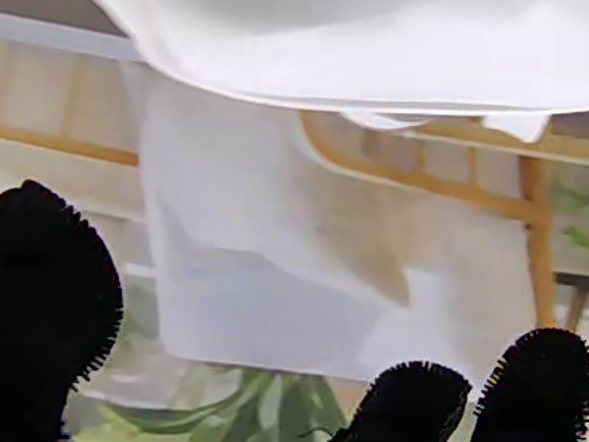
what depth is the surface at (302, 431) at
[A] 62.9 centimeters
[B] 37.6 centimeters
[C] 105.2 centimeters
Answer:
[A]
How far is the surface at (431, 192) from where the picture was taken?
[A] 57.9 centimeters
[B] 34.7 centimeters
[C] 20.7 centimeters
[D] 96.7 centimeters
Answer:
[A]
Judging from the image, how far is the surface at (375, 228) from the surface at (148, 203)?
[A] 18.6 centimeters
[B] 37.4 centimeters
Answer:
[A]
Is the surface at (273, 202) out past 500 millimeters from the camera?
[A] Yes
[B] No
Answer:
[A]
